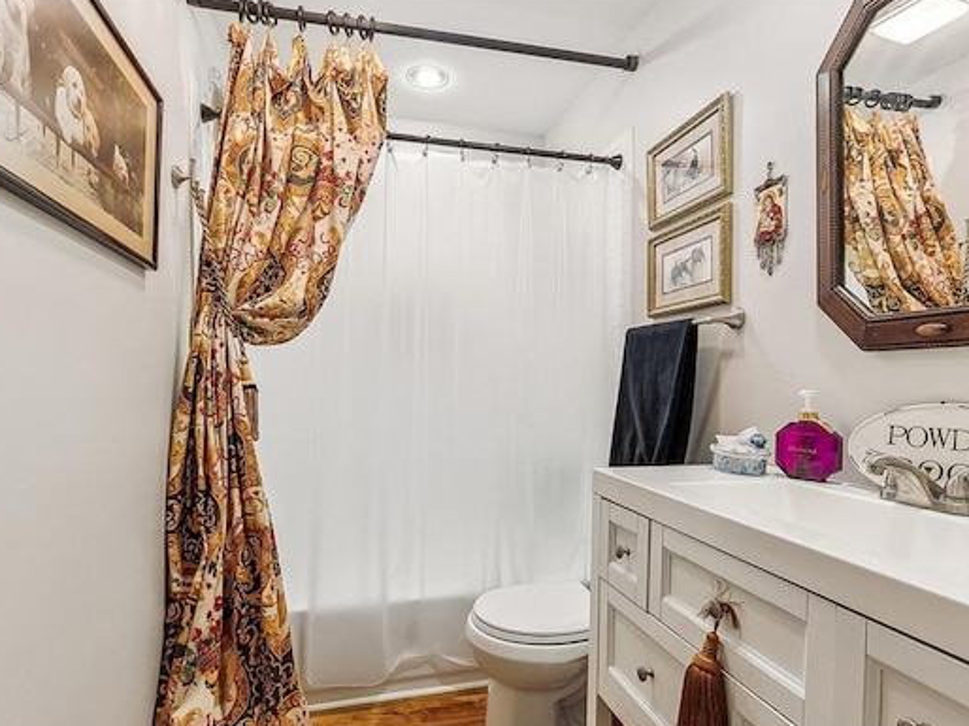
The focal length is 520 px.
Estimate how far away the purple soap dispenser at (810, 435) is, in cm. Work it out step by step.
Endpoints: (808, 390), (808, 481)
Real span ≈ 19.8 cm
Apparent span = 481 − 390 = 91 px
Depth = focal length × real span ÷ apparent span = 520 × 19.8 ÷ 91 = 113.1 cm
